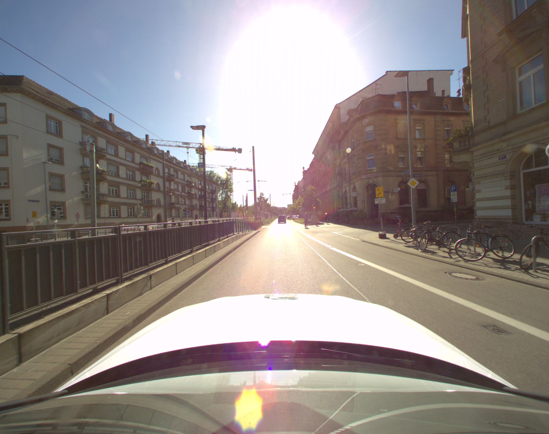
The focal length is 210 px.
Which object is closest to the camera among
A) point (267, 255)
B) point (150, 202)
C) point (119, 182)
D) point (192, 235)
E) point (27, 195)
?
point (192, 235)

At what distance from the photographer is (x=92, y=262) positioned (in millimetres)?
2942

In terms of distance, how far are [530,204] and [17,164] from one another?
128 ft

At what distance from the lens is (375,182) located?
80.9ft

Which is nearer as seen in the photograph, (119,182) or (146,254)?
(146,254)

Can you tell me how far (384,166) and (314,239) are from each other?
1688 centimetres

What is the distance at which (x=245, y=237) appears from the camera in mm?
13572

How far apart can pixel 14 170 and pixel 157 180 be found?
22.4m

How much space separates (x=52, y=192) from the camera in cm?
2298

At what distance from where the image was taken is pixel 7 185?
20.6 m

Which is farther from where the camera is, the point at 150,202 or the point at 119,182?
the point at 150,202

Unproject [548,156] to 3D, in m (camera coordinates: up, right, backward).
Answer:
(1.96, 9.12, -6.93)

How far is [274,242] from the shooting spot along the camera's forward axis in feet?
38.3

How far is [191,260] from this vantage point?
591 cm

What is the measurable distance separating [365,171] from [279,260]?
72.9 ft

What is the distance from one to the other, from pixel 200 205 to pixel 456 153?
62409 mm

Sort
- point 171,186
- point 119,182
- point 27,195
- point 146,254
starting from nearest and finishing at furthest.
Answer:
point 146,254
point 27,195
point 119,182
point 171,186

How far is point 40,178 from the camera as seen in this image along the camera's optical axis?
71.9ft

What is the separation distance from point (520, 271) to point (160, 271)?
848cm

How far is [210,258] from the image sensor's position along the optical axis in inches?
270

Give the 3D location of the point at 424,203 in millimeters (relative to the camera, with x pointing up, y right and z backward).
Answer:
(1621, 19851, -27882)

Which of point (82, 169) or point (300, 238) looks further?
point (82, 169)

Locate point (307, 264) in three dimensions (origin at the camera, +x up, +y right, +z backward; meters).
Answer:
(-1.45, 0.88, -6.14)
